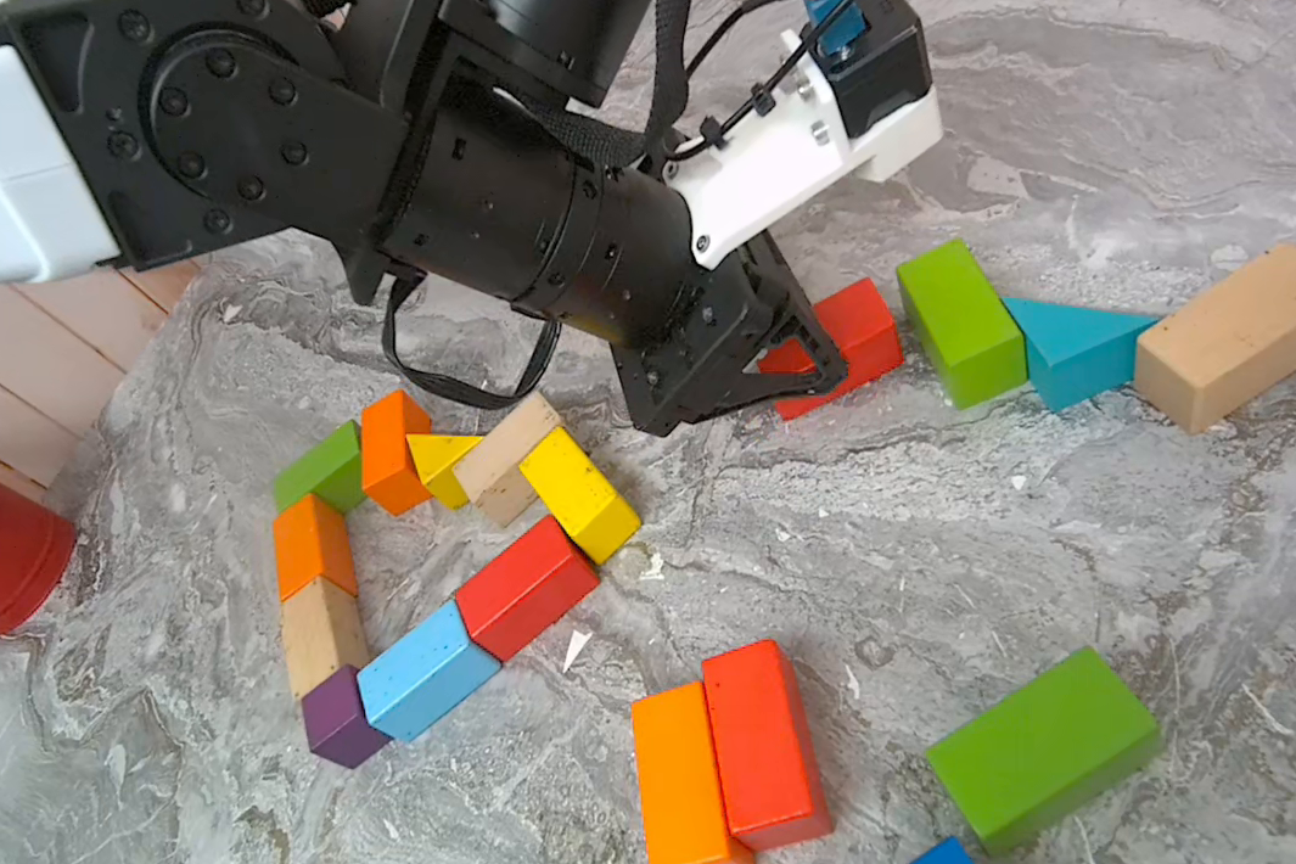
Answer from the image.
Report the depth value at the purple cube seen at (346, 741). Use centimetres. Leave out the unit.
37.3
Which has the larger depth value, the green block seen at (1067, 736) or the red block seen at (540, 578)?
red block
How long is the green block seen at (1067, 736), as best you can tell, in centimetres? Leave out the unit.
6.1
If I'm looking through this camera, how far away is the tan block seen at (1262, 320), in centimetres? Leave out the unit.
27.9
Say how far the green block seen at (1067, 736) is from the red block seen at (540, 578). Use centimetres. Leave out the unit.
21.1
